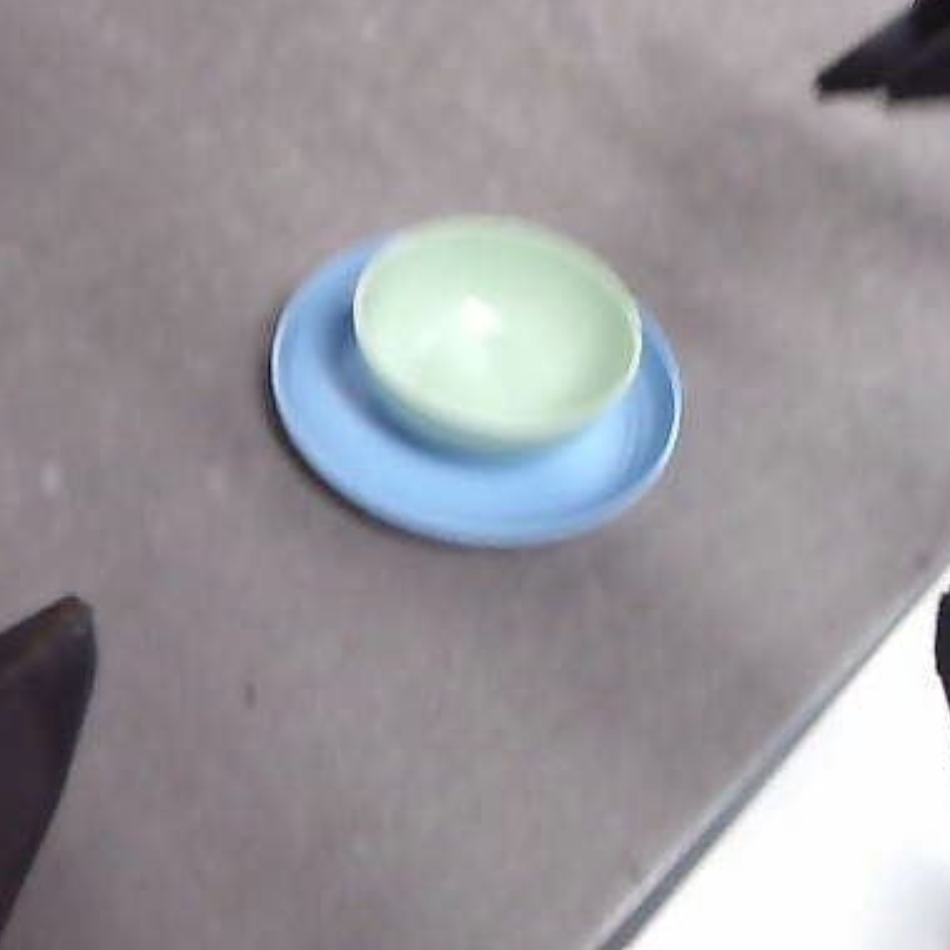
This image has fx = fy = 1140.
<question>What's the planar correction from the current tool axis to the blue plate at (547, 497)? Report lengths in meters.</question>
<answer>0.012 meters right / 0.178 meters down</answer>
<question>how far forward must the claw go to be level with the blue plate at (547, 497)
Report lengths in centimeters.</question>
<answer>36.4 centimeters</answer>
